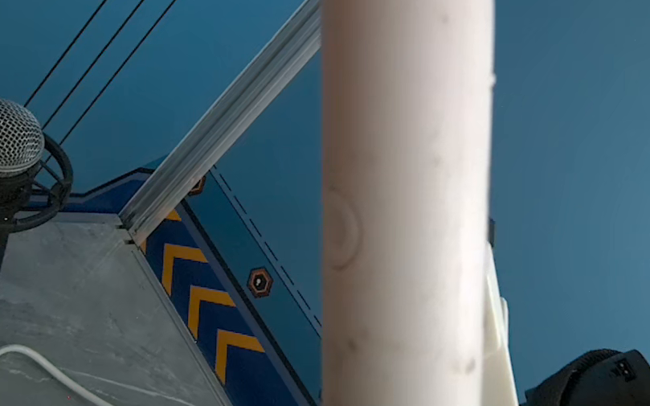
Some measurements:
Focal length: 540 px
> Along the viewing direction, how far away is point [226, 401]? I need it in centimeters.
Roughly 81.0 cm.
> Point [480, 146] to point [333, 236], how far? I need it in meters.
My estimate is 0.022 m.
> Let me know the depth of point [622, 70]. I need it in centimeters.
That's 61.5 cm.
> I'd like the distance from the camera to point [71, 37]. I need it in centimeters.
63.1 cm.
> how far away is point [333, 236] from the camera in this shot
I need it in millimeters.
About 71 mm.
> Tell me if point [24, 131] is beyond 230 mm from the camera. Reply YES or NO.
YES
